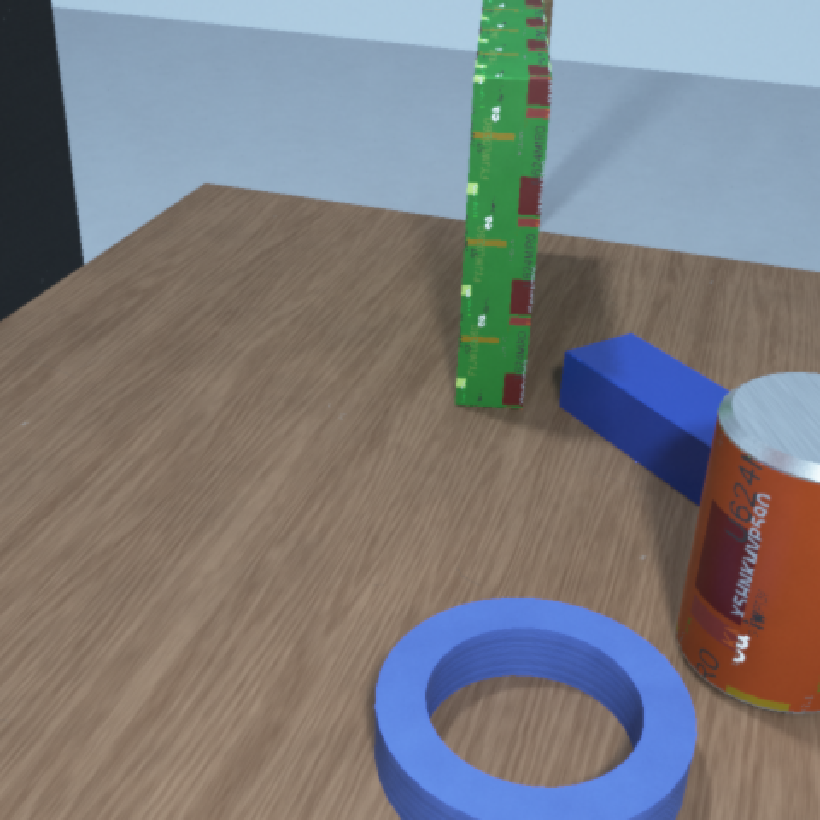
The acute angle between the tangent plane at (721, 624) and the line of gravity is 0 degrees.
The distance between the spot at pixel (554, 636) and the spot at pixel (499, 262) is 8.5 inches.
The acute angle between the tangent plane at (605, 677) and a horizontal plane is 90 degrees.
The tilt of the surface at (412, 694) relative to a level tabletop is 0 degrees.
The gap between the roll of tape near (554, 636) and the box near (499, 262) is 7.3 inches.
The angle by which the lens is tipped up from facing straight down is 59 degrees.
